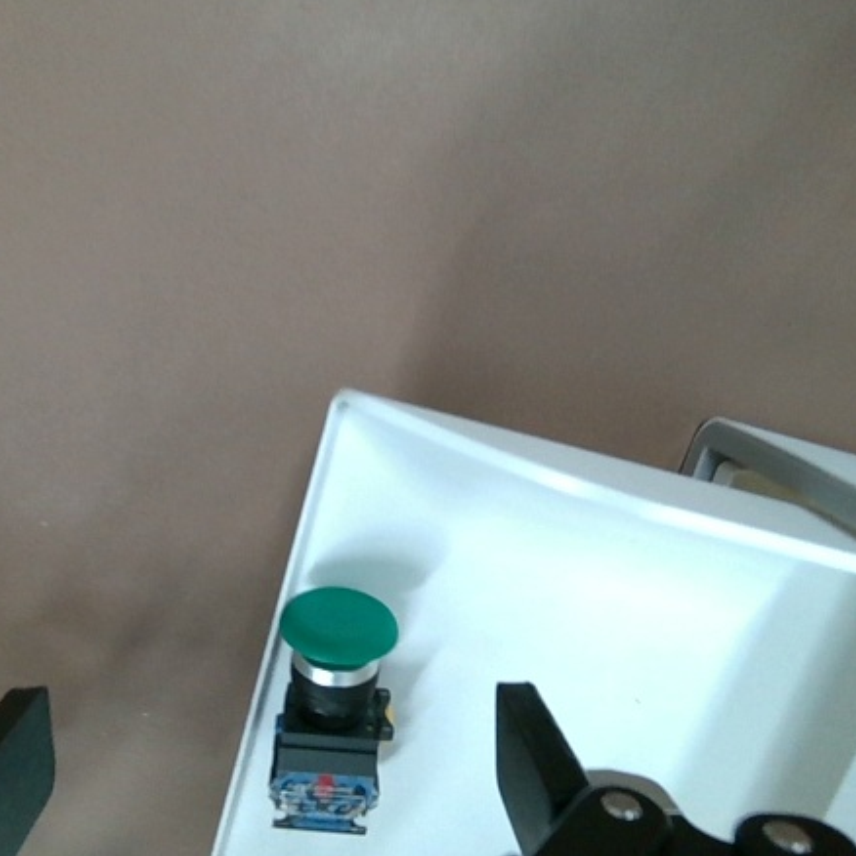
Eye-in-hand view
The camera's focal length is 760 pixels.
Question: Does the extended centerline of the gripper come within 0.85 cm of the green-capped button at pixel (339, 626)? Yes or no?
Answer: No

